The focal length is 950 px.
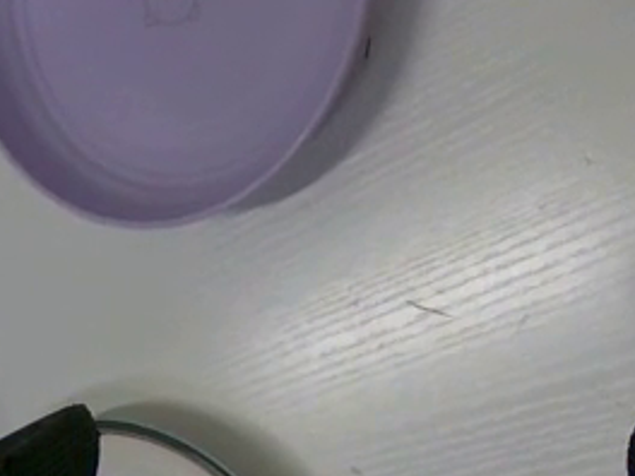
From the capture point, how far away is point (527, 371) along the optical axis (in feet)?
1.07

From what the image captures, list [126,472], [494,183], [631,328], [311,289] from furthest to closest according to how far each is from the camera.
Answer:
[126,472], [311,289], [494,183], [631,328]

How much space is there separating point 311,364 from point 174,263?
0.07 m

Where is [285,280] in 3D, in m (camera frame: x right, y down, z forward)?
(-0.012, 0.017, 0.373)

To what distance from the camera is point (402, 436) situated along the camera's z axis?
0.35 meters

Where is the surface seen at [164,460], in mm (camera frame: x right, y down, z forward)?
(-65, 96, 407)

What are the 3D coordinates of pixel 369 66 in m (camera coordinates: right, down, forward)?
(0.019, -0.062, 0.351)

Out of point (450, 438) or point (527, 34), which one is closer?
point (527, 34)

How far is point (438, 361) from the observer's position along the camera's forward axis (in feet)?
1.13

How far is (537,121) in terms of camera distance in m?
0.32

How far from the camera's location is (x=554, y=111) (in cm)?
31.7

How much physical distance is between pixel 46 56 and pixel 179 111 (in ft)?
0.24

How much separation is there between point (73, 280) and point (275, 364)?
108mm

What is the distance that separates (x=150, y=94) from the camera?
0.40 m

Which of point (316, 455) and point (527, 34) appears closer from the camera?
point (527, 34)

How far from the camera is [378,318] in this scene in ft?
1.16

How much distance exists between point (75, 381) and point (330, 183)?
158mm

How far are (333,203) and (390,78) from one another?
0.169 ft

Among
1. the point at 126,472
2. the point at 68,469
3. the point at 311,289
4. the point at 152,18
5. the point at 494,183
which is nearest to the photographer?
the point at 68,469

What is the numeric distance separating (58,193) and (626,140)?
0.23m

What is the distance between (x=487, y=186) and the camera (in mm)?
331

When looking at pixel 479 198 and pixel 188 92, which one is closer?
pixel 479 198

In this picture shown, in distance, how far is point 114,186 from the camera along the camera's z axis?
1.311 feet
